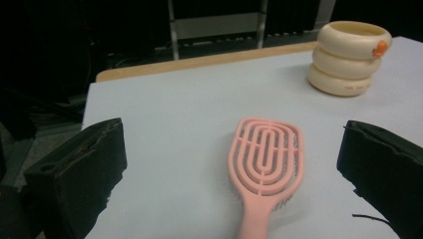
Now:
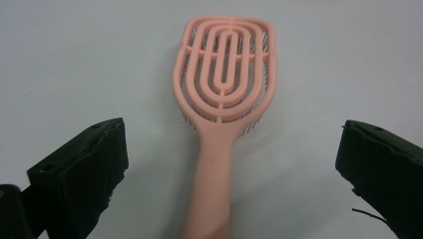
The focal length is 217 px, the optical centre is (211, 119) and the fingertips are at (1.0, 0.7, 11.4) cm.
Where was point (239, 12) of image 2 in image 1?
[275, 116]
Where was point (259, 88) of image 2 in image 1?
[291, 173]
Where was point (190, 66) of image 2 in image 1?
[240, 151]
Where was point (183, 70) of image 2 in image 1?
[235, 153]
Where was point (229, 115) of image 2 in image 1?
[267, 190]
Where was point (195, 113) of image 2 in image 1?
[242, 185]
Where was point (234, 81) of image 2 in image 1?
[272, 166]
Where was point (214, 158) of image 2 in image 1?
[255, 221]
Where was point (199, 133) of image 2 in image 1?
[243, 201]
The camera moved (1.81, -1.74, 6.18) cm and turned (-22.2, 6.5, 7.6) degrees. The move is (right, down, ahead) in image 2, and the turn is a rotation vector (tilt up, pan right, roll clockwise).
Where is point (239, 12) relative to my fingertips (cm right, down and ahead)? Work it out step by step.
In image 1: (275, 116)
Lens distortion: small
With the camera's turn undone = (275, 116) rotated by (22.2, -6.5, -7.6) degrees = (246, 21)
Parallax in y = 21 - 12 = 9 px, too small to triangulate
Estimated depth: about 24.3 cm
Right of the camera = (x - centre x) * depth / focal length = (239 - 211) * 24.3 / 217 = 3.1 cm
Down from the camera = (y - centre y) * depth / focal length = (12 - 119) * 24.3 / 217 = -12.0 cm
From the fingertips = (right, down, depth) - fingertips = (3.1, -12.0, 24.3) - (1.0, 0.7, 11.4) = (2.1, -12.7, 12.9) cm
Between the fingers? no
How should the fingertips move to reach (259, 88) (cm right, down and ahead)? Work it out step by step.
In image 1: (291, 173)
Lens distortion: small, but there's too little parallax to triangulate reliably
Estimated depth: about 14.8 cm
Right of the camera = (x - centre x) * depth / focal length = (259 - 211) * 14.8 / 217 = 3.3 cm
Down from the camera = (y - centre y) * depth / focal length = (88 - 119) * 14.8 / 217 = -2.1 cm
From the fingertips = (right, down, depth) - fingertips = (3.3, -2.1, 14.8) - (1.0, 0.7, 11.4) = (2.3, -2.8, 3.4) cm
Between the fingers? no
